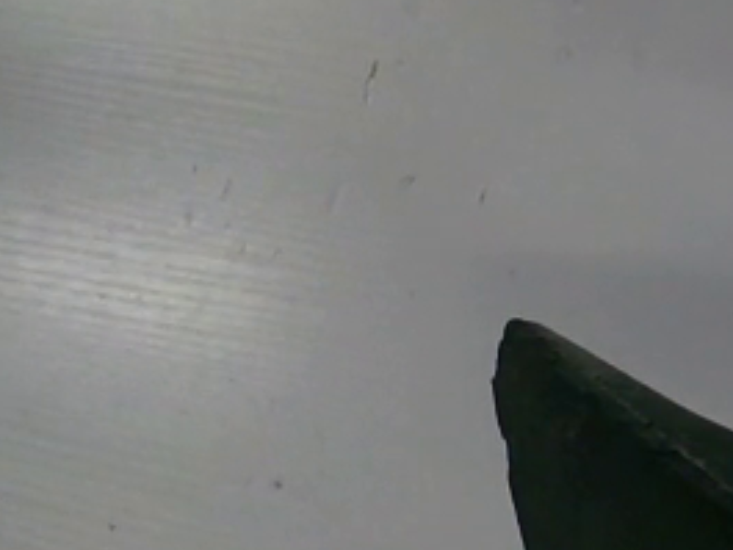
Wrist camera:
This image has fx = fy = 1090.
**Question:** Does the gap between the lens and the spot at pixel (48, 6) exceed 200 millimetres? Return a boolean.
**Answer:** True

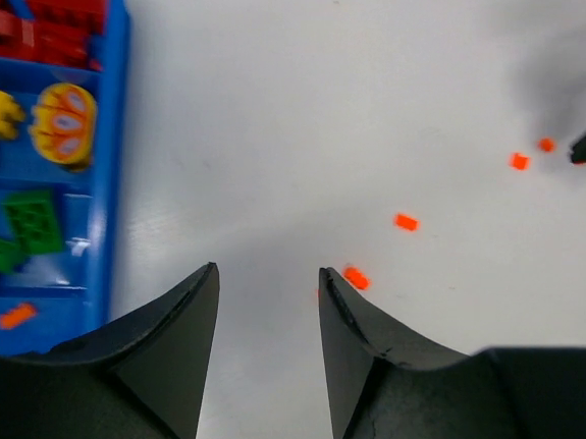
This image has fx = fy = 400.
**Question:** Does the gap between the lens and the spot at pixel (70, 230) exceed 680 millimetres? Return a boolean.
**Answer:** False

